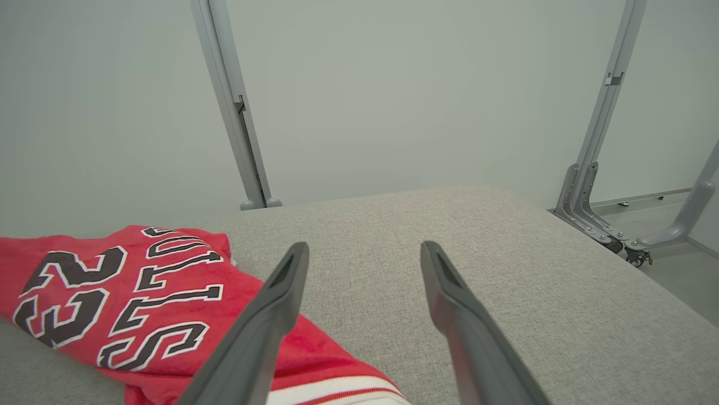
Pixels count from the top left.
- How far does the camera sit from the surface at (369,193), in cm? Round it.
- Somewhere near 80 cm.
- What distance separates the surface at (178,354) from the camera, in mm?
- 156 mm or so.
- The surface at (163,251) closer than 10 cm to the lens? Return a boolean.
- False
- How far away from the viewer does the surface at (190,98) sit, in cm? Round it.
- Somewhere near 62 cm.
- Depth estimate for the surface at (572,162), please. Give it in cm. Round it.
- 86 cm from the camera.
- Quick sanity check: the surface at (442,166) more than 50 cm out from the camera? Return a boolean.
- True
